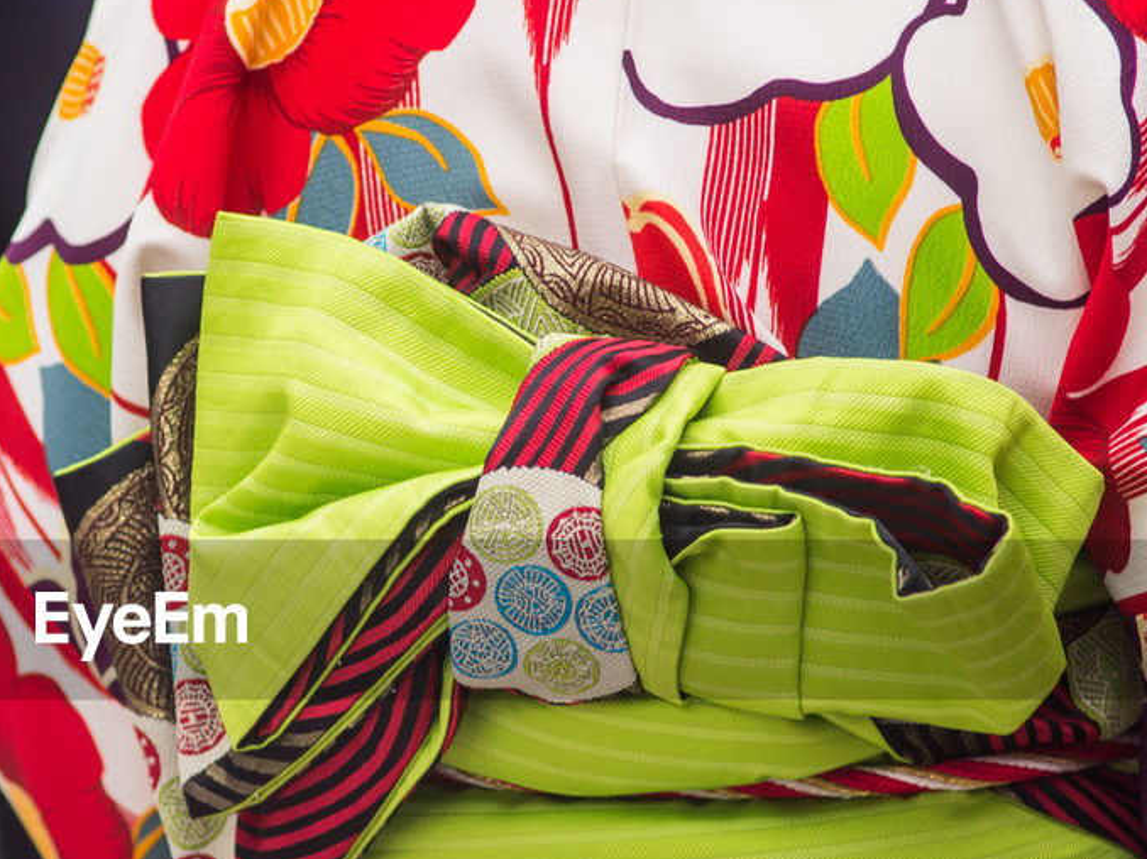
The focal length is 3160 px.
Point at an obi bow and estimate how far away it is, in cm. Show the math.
Position in the image: (555, 547)
Edges: (78, 547), (1075, 547)
Span in the image = 1075 − 78 = 997 px
Actual span ≈ 30.0 cm
Distance from the camera = focal length × actual span / span in the image = 3160 × 30.0 / 997 = 95.1 cm
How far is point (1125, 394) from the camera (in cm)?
93.0
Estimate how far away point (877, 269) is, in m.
0.954
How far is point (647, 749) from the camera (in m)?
0.957
